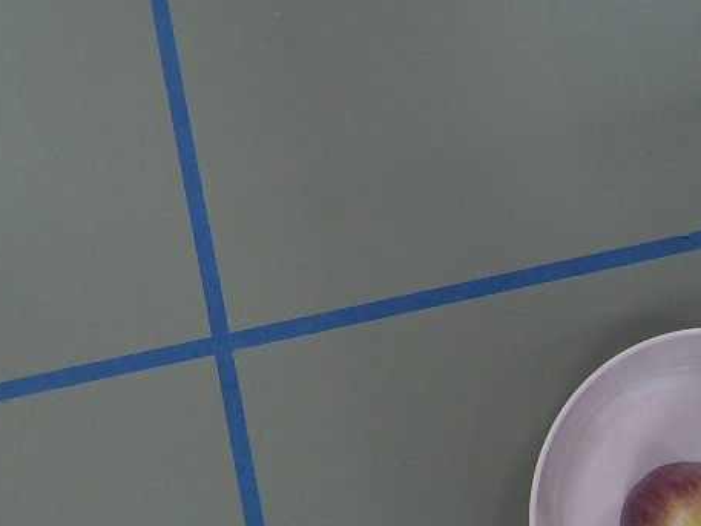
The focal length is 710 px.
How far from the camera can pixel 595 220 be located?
408 mm

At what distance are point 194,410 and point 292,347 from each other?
0.07 metres

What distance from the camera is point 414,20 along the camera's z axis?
43.0 centimetres

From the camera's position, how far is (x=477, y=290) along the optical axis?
0.40 metres

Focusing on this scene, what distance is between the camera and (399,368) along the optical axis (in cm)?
40.0

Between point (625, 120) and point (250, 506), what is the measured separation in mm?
308

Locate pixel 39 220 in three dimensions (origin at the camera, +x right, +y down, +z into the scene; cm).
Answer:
(-18.2, -2.5, 42.1)

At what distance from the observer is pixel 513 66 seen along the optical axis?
423mm

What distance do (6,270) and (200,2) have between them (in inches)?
7.74

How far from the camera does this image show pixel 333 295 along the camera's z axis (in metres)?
0.41

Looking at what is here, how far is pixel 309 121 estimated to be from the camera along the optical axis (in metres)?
0.42

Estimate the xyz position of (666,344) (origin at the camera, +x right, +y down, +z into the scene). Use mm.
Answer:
(167, 43, 372)

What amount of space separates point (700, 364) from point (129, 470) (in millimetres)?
318

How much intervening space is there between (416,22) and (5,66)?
0.25 meters

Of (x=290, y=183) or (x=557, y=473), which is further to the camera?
(x=290, y=183)

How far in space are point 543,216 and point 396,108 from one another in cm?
10.8

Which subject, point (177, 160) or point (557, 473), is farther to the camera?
point (177, 160)

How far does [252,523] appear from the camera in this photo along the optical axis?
39.1 centimetres

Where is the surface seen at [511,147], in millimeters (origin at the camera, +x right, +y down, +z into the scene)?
(95, -68, 416)

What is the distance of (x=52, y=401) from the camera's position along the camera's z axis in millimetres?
405

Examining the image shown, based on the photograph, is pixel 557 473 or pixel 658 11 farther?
pixel 658 11
